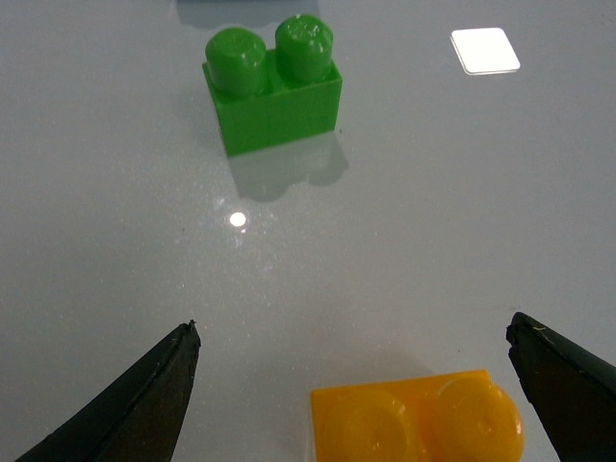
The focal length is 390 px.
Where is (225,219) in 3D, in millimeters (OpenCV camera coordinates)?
(-41, -9, 195)

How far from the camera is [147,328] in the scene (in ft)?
0.556

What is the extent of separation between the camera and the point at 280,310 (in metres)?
0.175

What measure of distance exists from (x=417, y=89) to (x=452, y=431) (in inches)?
7.95

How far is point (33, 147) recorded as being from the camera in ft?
0.683

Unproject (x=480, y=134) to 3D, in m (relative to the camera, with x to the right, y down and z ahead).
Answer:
(0.103, -0.061, 0.228)

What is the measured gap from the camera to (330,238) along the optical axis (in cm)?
19.3

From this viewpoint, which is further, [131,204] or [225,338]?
[131,204]

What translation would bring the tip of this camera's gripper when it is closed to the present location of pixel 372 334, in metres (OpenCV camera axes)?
(0.020, 0.022, 0.071)

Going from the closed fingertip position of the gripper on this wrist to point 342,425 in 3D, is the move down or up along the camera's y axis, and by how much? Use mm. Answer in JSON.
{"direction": "down", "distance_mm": 30}

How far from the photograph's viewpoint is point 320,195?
20.3 centimetres

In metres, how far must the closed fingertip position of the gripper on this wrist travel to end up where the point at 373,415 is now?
0.029

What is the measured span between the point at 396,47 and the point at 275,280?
183 mm

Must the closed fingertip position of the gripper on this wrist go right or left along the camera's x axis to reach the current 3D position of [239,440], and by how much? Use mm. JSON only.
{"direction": "left", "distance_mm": 36}

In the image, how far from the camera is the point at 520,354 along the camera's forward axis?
0.097m

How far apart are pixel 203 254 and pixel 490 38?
0.246m

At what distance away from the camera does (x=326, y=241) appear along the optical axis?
19.2 centimetres

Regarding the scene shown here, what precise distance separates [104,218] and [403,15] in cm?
24.1

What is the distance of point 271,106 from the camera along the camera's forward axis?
0.600 feet

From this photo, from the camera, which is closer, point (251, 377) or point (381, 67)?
point (251, 377)

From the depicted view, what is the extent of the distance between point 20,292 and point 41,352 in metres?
0.032

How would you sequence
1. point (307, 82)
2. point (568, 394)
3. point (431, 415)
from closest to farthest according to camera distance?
point (568, 394), point (431, 415), point (307, 82)

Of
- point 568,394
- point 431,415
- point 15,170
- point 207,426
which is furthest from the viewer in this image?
point 15,170

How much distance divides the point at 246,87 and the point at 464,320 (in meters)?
0.145

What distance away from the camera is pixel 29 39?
9.59 inches

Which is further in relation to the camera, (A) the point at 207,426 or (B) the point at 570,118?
(B) the point at 570,118

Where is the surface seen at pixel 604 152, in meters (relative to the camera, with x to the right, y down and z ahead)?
(0.177, -0.050, 0.227)
